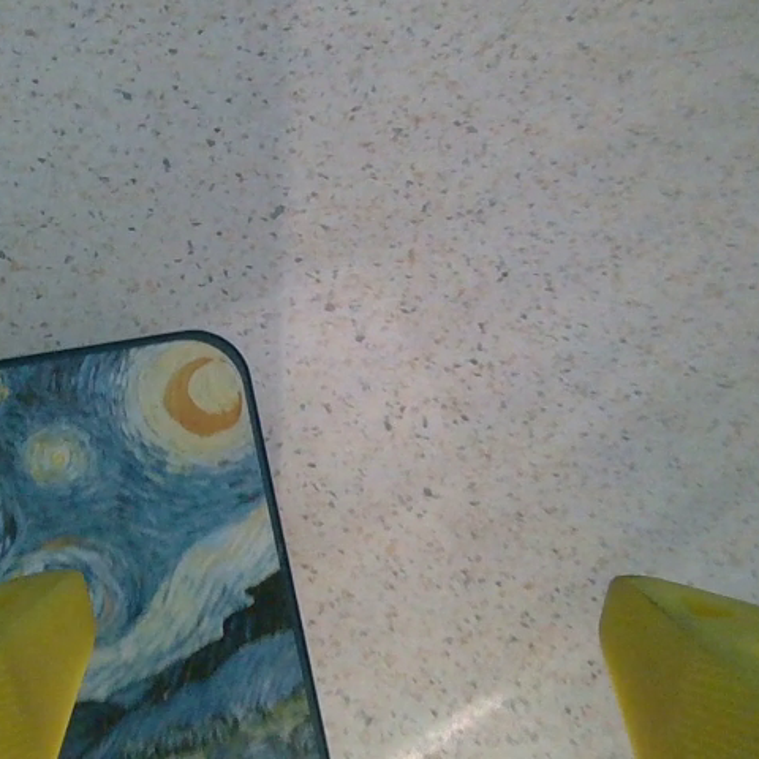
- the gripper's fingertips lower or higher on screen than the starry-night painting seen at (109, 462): lower
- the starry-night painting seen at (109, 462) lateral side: left
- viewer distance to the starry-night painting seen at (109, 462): 149 mm
